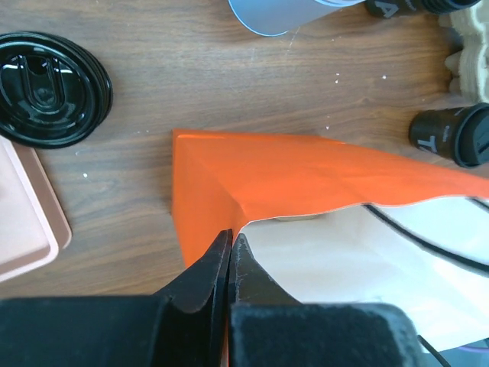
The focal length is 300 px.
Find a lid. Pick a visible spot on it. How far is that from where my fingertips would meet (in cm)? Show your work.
Where the fingertips would meet: at (232, 235), depth ≈ 14.8 cm
Lid: at (55, 87), depth ≈ 24.2 cm
Forward = object depth - fingertip depth = 24.2 - 14.8 = 9.4 cm
Right of the fingertips ≈ -15.2 cm
Down from the fingertips ≈ -10.5 cm
Straight-line distance = √(forward² + right² + down²) = √(9.4² + (-15.2)² + (-10.5)²) = 20.7 cm
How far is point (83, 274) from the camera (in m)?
0.368
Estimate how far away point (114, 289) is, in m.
0.386
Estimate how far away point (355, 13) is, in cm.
39.7
